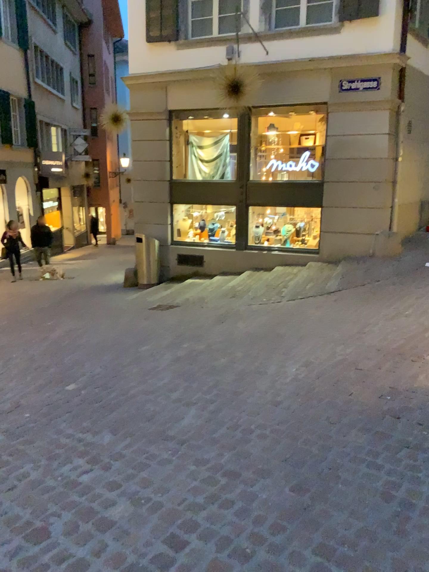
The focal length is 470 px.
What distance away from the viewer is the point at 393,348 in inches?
167

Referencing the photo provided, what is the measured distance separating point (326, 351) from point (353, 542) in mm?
2469

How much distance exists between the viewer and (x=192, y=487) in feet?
7.58

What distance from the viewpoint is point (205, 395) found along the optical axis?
3.44 meters

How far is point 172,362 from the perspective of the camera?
4.25m

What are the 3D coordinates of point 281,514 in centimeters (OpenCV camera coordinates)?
(30, 104, 209)

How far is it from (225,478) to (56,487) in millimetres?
845

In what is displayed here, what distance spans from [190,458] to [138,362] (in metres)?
1.83

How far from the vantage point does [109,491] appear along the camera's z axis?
2.30 meters

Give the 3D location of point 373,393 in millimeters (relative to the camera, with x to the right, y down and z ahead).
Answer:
(1122, 799, 3332)

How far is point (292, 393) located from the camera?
3.39m

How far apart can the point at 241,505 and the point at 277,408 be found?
1.05 meters

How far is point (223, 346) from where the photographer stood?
4656 millimetres

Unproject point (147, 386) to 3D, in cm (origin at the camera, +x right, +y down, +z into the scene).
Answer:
(-51, 83, 368)

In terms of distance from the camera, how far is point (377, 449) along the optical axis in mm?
2617

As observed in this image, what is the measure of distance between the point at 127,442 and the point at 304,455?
1.02m

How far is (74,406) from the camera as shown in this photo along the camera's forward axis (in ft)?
11.0
